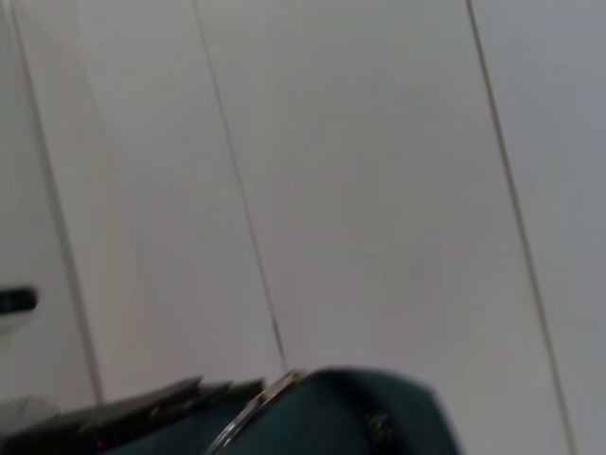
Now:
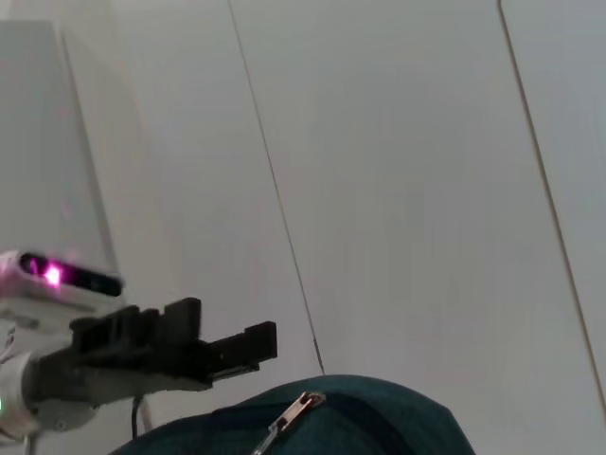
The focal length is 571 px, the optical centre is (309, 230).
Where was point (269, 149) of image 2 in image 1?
[227, 123]
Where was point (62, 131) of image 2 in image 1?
[10, 107]
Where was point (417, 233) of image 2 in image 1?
[377, 207]
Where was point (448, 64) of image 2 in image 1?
[409, 33]
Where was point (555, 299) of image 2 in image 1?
[513, 270]
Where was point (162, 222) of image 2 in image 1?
[116, 201]
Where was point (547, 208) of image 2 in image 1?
[506, 178]
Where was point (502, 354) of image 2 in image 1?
[460, 327]
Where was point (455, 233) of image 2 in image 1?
[415, 206]
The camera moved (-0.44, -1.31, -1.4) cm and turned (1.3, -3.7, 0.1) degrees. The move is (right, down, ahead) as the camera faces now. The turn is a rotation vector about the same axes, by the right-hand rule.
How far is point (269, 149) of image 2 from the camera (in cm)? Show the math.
In image 1: (227, 123)
Lens distortion: small
With the camera's turn undone = (227, 123) rotated by (-1.3, 3.7, -0.1) degrees = (264, 137)
Shift in y = 137 - 149 = -12 px
Pixels from centre = 137 - 230 = -93 px
Depth = (focal length * move down - pixels from centre * move ahead) / shift = (571 * (-1.31) - (-93) * (-1.4)) / (-12) = (-748.01 - 130.2) / (-12) = -878.21 / (-12) = 73.2 cm
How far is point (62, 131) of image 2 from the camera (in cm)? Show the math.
In image 1: (10, 107)
Lens distortion: small
With the camera's turn undone = (10, 107) rotated by (-1.3, 3.7, -0.1) degrees = (57, 125)
Shift in y = 125 - 131 = -6 px, too small to triangulate
Depth by eye ~ 135.6 cm
